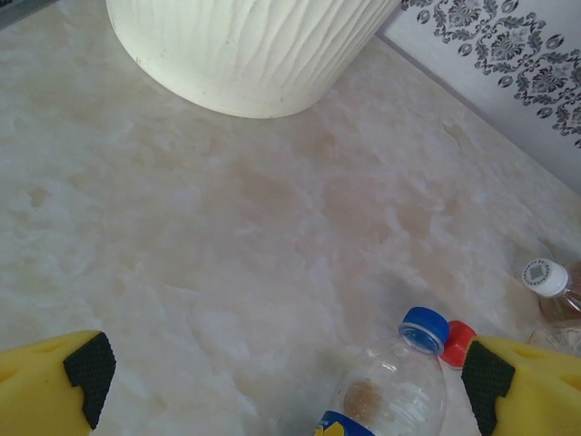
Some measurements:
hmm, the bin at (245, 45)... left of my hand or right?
left

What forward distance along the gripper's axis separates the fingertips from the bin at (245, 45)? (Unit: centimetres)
18.5

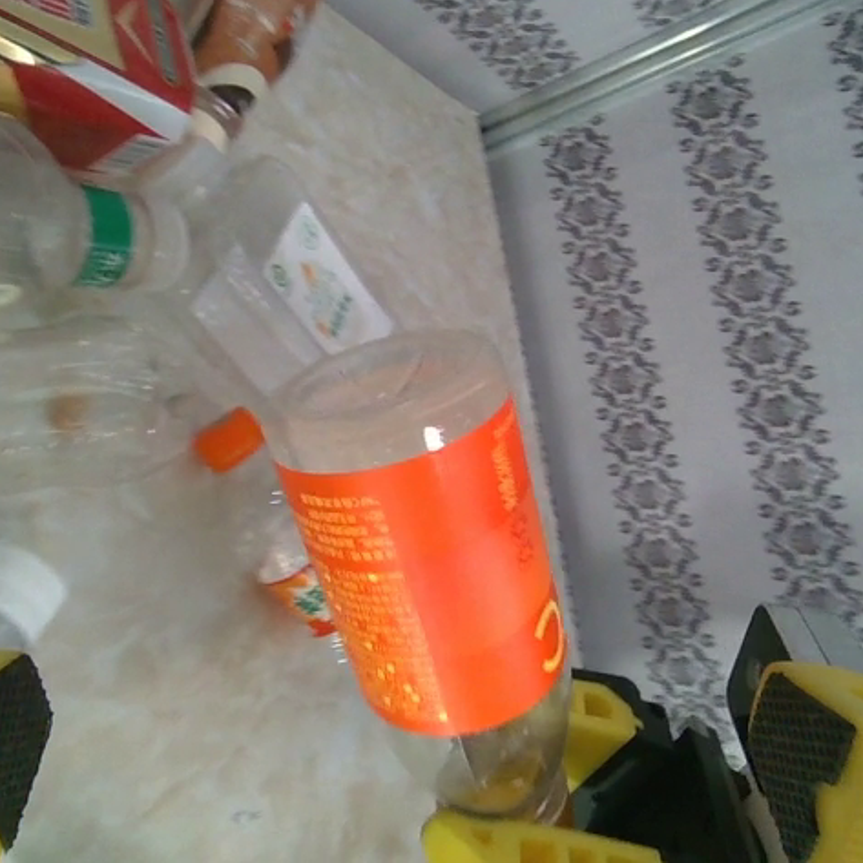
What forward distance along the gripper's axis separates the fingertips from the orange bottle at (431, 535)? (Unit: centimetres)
5.7

